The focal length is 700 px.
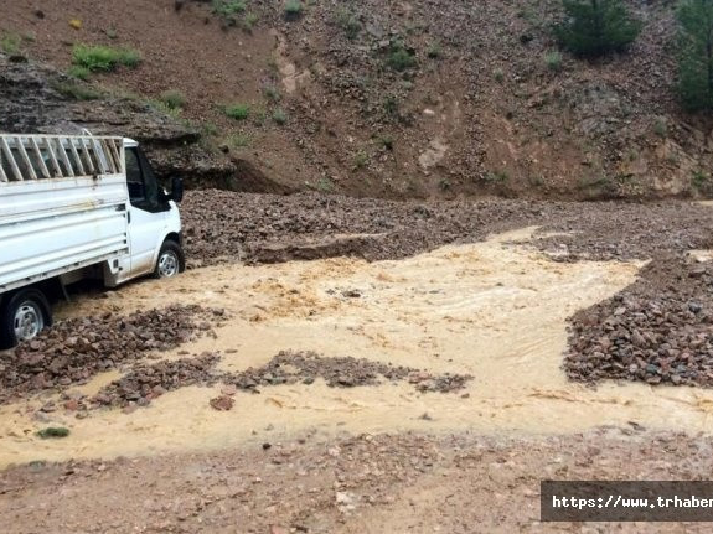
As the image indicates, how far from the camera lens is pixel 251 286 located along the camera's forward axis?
10.4m

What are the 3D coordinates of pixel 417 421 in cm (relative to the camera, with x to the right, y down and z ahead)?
(49, 126, 570)

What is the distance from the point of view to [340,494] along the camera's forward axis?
4.42m

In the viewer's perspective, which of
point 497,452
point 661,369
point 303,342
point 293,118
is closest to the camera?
point 497,452

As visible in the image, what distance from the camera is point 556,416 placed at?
230 inches

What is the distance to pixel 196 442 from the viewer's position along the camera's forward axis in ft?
17.7

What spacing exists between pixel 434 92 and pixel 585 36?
6221mm

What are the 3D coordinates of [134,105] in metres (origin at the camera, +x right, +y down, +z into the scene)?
(-5.99, -4.35, 19.05)

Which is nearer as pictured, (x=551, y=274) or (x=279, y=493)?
(x=279, y=493)

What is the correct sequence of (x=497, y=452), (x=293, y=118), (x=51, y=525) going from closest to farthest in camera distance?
1. (x=51, y=525)
2. (x=497, y=452)
3. (x=293, y=118)

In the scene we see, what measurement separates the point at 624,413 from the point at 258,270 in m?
7.16

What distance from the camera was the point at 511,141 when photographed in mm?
23667

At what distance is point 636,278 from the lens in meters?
10.5

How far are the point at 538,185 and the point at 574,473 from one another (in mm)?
18818

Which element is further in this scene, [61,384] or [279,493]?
[61,384]

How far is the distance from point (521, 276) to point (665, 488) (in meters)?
6.88

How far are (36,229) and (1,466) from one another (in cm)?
303

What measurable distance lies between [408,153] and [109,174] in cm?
1475

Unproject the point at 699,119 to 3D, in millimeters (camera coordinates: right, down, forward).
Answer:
(12095, -5196, 24576)

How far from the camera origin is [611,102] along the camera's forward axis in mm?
24601

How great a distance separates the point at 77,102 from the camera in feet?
59.8

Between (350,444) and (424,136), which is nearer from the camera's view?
(350,444)

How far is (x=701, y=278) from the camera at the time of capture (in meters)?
9.86
